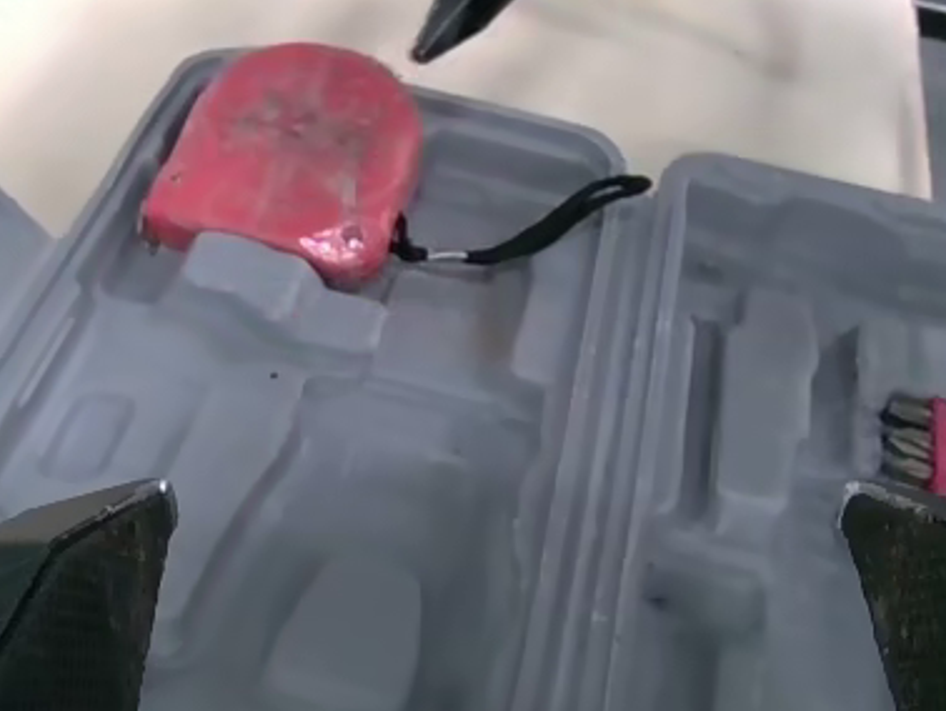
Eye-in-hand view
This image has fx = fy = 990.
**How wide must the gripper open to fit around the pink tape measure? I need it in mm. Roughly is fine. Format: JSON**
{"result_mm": 60}

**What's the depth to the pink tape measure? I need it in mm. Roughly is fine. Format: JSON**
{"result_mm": 243}

